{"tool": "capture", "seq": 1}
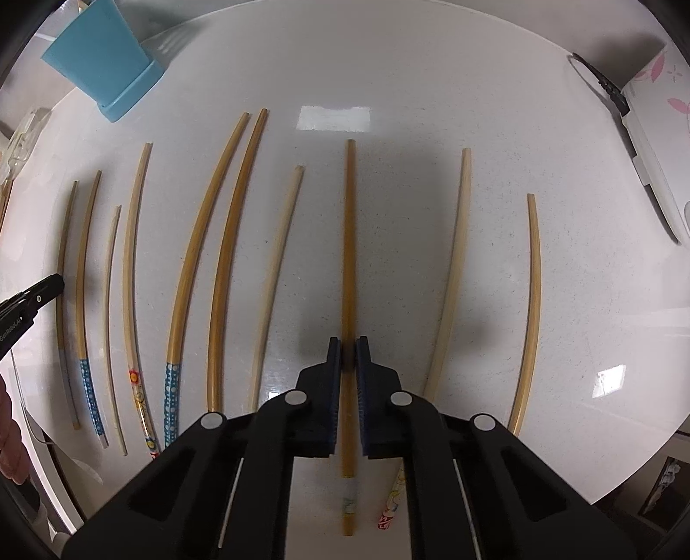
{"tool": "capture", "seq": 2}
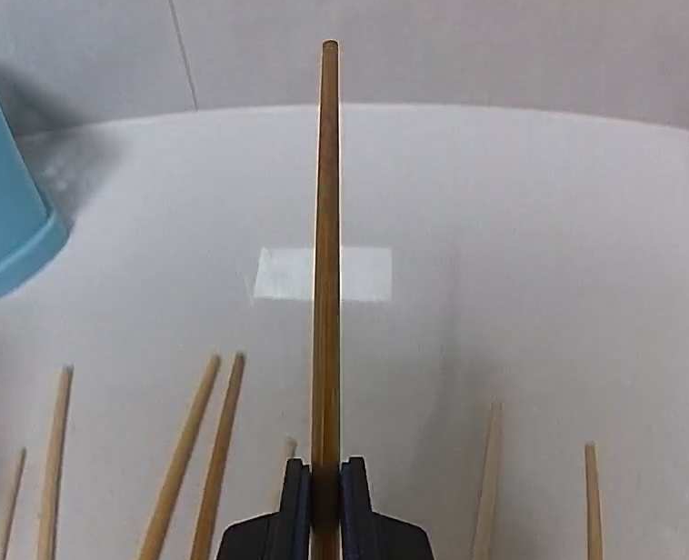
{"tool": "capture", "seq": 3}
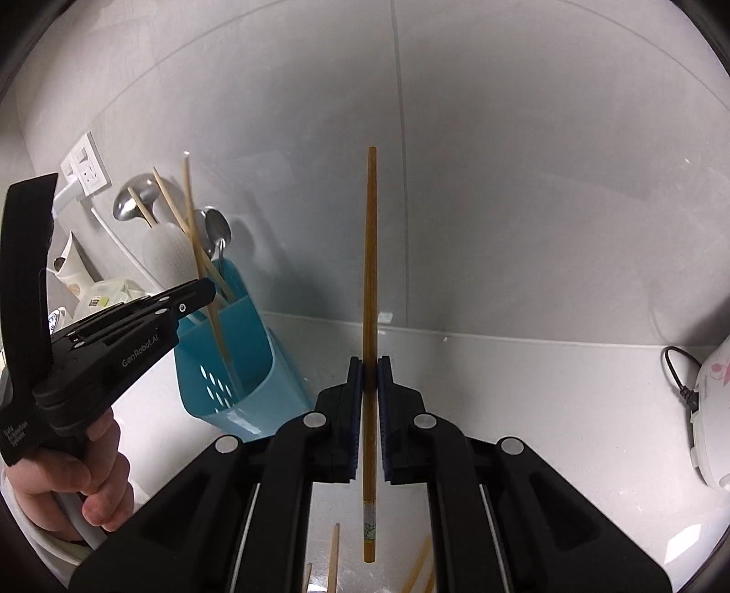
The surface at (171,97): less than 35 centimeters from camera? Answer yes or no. Yes
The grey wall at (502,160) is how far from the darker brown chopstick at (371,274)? Approximately 12.6 centimeters
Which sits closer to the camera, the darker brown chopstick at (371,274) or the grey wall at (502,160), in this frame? The darker brown chopstick
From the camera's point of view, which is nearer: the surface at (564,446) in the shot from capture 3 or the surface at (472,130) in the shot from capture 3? The surface at (472,130) in the shot from capture 3
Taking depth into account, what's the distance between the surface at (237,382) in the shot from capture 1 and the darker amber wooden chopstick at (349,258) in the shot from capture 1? Approximately 9.0 centimeters
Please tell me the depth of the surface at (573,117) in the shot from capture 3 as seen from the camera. Approximately 12.0 centimeters
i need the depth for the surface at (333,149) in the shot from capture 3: Approximately 18.4 centimeters
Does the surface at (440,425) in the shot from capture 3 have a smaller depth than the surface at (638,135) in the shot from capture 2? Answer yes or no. Yes
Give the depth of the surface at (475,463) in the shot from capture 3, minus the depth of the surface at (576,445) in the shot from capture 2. -17.9 centimeters
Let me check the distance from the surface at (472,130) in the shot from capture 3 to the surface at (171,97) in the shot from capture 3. Approximately 25.2 centimeters
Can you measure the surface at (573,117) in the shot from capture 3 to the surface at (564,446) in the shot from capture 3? Approximately 29.9 centimeters
